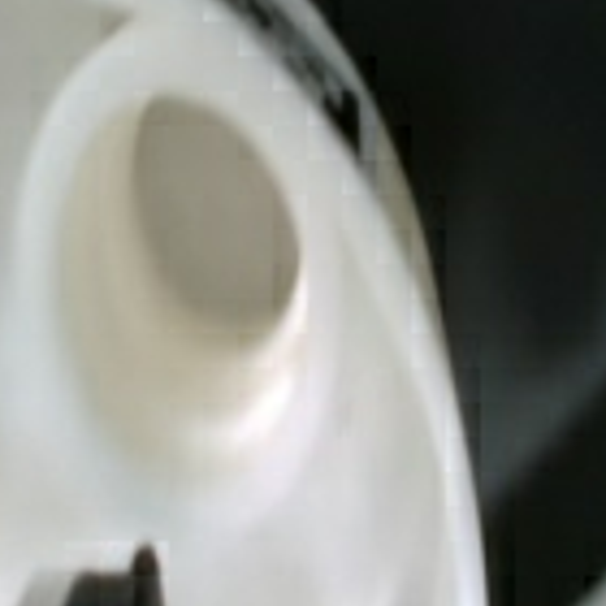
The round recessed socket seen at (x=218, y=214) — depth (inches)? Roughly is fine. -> 4 inches.
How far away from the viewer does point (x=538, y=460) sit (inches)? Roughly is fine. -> 4 inches or so.
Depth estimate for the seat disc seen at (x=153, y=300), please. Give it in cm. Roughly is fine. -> 10 centimeters from the camera.
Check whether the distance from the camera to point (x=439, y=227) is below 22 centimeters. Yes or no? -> yes
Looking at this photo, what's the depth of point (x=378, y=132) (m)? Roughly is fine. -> Looks like 0.10 meters.
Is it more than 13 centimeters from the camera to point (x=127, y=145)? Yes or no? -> no
